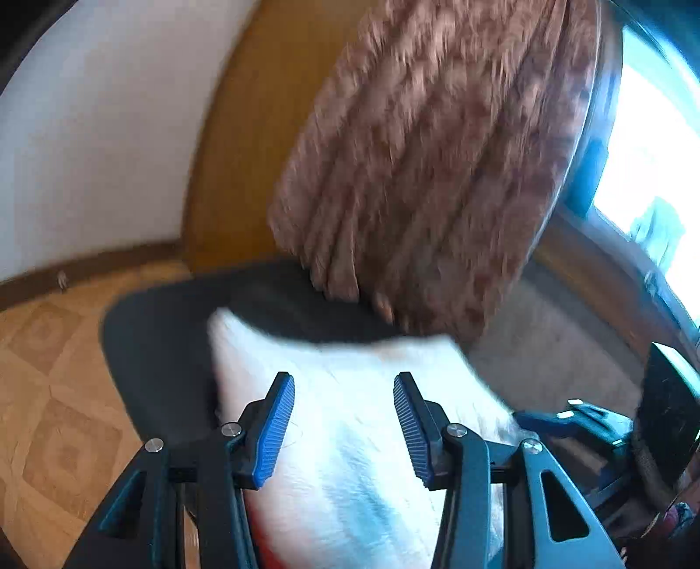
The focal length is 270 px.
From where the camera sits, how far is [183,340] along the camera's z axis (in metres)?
0.370

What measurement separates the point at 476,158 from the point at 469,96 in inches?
5.01

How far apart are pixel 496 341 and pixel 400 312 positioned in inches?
10.61

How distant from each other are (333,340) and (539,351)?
520mm

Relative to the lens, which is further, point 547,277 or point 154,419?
point 547,277

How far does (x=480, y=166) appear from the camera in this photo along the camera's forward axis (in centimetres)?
41.7

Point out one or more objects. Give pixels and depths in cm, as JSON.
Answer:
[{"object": "single dark chair seat", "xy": [166, 350], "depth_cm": 34.1}]

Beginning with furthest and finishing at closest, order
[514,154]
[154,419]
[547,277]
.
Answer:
[547,277], [514,154], [154,419]

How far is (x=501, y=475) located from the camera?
59 millimetres

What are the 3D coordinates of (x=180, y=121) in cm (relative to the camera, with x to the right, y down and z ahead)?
(-90.8, -98.6, 102.7)

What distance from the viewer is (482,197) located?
440 millimetres

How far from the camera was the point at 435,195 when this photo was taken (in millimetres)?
484

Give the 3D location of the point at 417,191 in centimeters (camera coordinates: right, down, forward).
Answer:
(14.4, -21.9, 49.8)

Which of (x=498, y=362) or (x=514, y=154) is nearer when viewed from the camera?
(x=514, y=154)

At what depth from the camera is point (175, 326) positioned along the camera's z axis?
15.10 inches

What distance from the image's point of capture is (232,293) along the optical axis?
51.1cm

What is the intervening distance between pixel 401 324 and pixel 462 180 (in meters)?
0.374

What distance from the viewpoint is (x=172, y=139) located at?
42.04 inches
